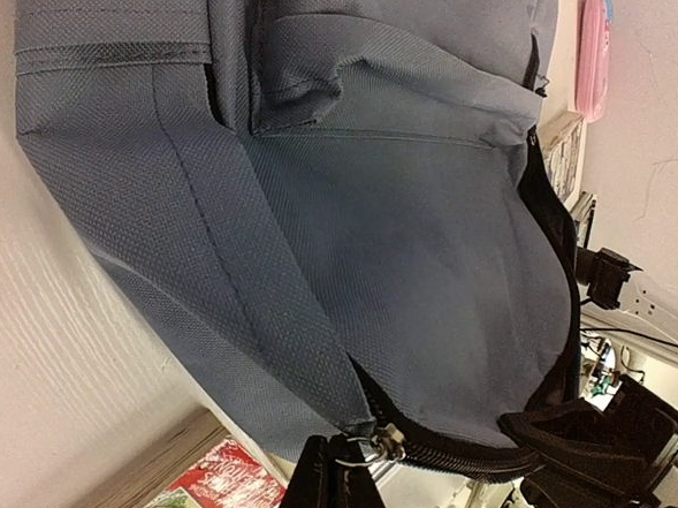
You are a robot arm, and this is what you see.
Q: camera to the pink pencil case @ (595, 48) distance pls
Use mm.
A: around 449 mm
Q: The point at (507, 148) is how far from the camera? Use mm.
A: around 270 mm
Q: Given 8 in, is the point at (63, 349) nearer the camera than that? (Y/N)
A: Y
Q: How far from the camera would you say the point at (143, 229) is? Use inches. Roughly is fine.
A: around 4 in
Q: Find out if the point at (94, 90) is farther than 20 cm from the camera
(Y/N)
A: N
